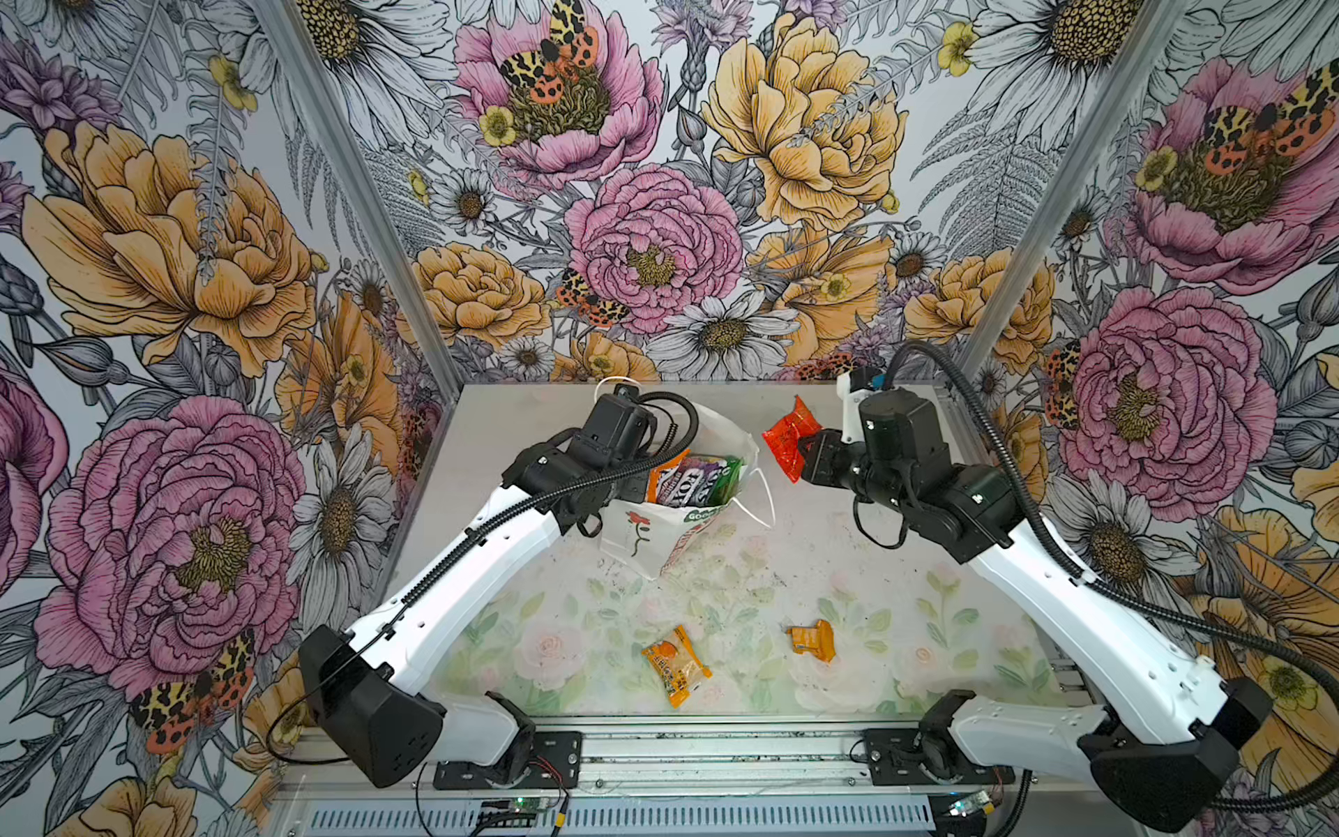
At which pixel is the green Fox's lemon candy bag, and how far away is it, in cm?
(725, 485), 83.4 cm
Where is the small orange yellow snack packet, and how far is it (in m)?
(680, 669), 0.816 m
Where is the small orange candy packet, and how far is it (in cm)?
(817, 639), 85.4 cm
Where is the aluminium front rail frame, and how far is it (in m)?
(623, 755), 0.771 m
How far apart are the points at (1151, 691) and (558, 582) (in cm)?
78.2
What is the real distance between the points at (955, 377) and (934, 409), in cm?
5.3
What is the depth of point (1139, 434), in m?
0.790
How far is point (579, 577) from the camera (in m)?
0.934
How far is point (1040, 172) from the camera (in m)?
0.914
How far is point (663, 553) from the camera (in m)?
0.842
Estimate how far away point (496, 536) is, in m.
0.467
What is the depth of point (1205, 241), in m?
0.689
